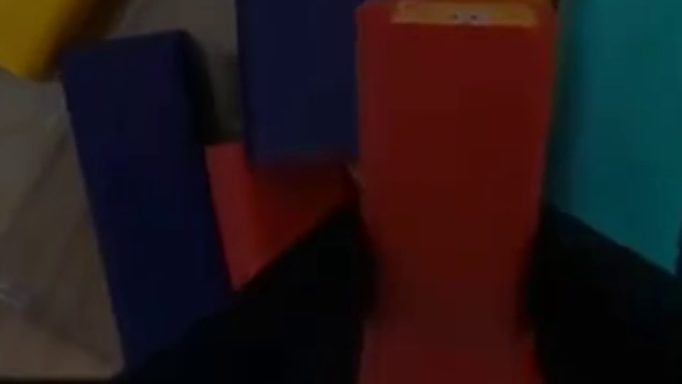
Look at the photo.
The z-distance from the camera to the spot at 378,164 is 8.9 cm.
The range from the camera to the spot at 517,1 is 8.2 cm.
The camera's distance to the spot at 522,374 comes out to 10.2 cm.
The Euclidean distance from the spot at 151,78 to the spot at 605,187 measures 7.8 cm.
Between the spot at 185,273 and the spot at 586,196, the nearer to the camera turns out to be the spot at 586,196.
